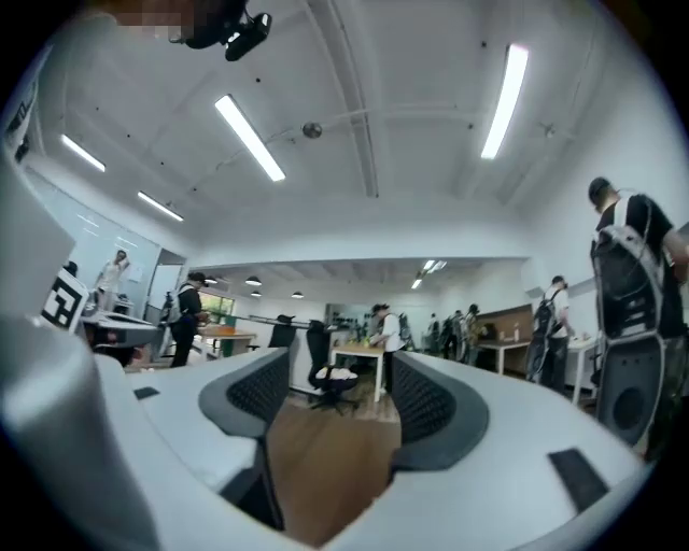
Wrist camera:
- Looking at this photo, is the point at 279,224 farther from the camera than the point at 486,250? (yes/no)
- Yes.
- Looking at this photo, is the point at 270,242 farther from the camera than the point at 374,243? (yes/no)
- Yes.
- Looking at this photo, is the point at 291,203 farther from the camera than the point at 275,130? (yes/no)
- Yes.
- The point at 360,231: less than 680 cm from camera? (yes/no)
- Yes.
